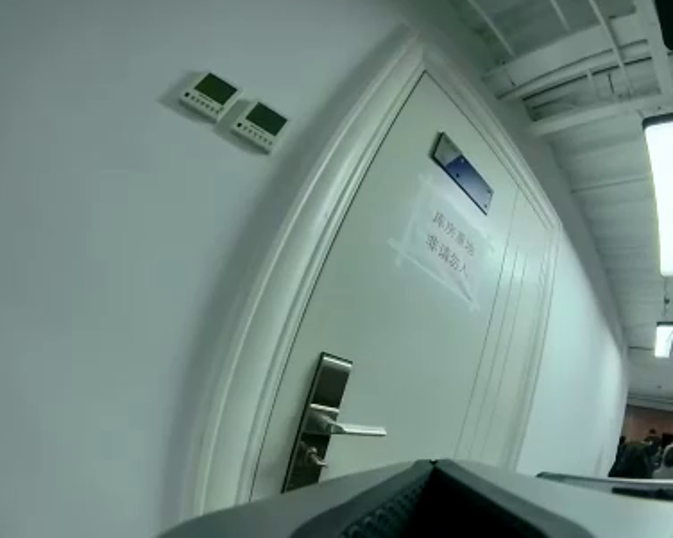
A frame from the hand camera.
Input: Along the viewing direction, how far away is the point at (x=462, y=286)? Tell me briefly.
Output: 71.1 centimeters.
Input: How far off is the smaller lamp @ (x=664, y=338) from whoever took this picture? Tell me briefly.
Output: About 114.9 centimeters from the camera.
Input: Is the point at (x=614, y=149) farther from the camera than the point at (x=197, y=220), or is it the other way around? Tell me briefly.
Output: the point at (x=614, y=149)
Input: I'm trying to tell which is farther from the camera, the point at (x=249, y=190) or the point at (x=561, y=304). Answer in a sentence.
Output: The point at (x=561, y=304) is deeper.
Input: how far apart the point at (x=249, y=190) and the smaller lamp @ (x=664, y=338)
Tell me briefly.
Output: About 300.7 centimeters, straight-line.
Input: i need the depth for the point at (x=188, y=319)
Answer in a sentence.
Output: Its depth is about 43.7 centimeters.
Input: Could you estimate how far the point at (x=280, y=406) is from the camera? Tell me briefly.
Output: 48.1 centimeters or so.
